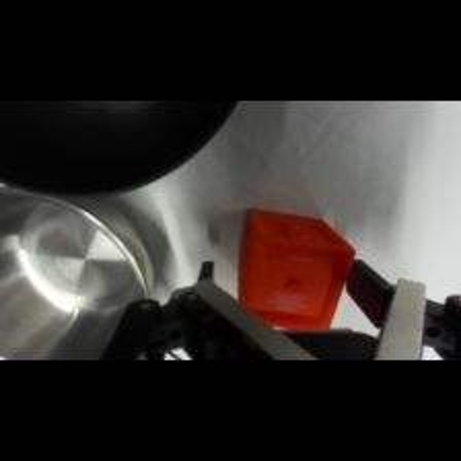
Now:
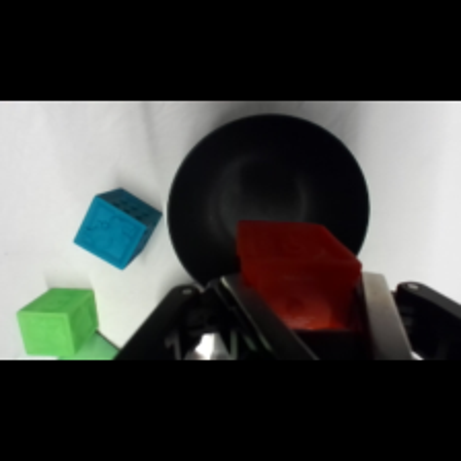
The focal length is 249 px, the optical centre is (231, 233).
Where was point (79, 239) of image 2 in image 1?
out of view
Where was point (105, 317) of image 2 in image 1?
out of view
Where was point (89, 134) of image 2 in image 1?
out of view
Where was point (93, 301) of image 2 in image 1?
out of view
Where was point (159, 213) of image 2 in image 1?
out of view
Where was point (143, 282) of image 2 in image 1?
out of view
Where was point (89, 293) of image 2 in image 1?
out of view
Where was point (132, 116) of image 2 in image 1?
out of view
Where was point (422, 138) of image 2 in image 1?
out of view
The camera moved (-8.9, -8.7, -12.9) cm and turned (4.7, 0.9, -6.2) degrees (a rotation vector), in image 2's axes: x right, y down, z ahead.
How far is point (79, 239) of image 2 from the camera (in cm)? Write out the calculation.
Same point in image 1: out of view, so can't triangulate
Depth by eye ≈ 24.1 cm
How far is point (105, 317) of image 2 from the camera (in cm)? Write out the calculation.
Same point in image 1: out of view, so can't triangulate
Depth by eye ≈ 32.3 cm
